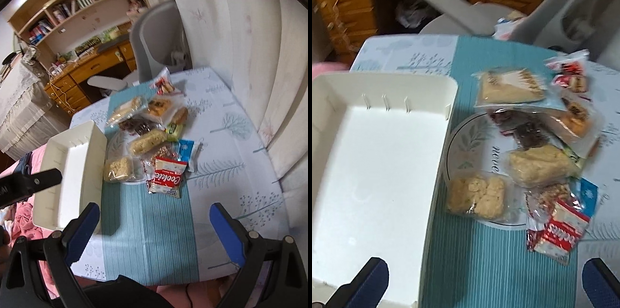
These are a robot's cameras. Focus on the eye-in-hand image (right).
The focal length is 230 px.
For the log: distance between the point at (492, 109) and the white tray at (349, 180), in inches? I get 9.6 in.
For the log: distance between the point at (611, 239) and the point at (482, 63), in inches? I get 15.7 in.
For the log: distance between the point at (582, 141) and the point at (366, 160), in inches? I get 12.9 in.
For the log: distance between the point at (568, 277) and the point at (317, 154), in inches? I get 17.8 in.
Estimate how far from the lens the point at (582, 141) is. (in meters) Close to 0.313 m.
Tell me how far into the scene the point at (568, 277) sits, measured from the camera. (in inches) 11.2 in.
